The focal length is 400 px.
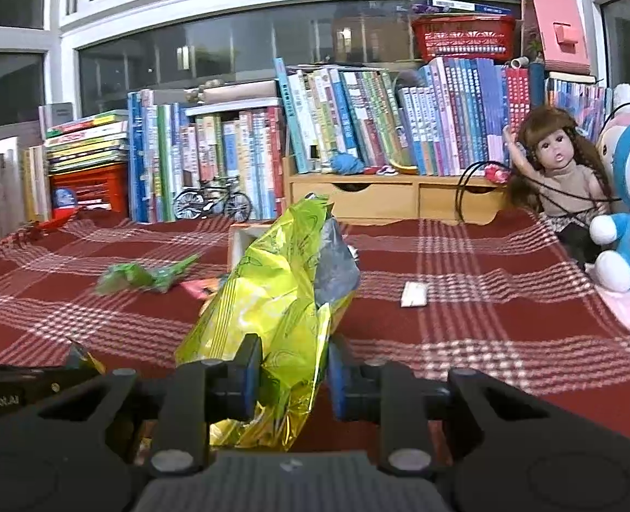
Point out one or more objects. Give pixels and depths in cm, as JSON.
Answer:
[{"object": "small white scrap", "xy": [414, 293], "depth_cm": 43.2}, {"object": "crumpled yellow-green foil snack bag", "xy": [275, 302], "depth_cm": 13.8}, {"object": "doll", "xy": [558, 170], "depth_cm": 57.9}, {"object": "model bicycle", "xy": [212, 202], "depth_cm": 83.9}]

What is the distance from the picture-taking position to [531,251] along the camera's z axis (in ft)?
1.750

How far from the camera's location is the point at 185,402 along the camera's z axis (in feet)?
0.242

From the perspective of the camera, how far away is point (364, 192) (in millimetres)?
769

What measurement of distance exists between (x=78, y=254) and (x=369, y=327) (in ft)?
1.670

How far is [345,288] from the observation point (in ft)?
0.469

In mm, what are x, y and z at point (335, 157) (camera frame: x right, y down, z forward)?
(42, -195, 791)

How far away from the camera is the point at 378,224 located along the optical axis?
752 millimetres

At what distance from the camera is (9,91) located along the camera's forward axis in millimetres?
838

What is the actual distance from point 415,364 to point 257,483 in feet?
0.965

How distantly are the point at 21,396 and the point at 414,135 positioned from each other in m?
0.737

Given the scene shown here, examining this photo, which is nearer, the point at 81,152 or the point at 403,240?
the point at 403,240

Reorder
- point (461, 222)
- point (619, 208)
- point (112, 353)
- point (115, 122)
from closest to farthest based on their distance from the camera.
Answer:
point (112, 353)
point (619, 208)
point (461, 222)
point (115, 122)

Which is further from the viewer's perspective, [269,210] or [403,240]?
[269,210]

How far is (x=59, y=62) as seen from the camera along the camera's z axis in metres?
0.973

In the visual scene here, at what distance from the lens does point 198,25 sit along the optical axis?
985mm

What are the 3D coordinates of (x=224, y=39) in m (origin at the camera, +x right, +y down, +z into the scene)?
(-0.243, -0.597, 0.992)

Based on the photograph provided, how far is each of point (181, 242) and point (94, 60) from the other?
2.760 ft
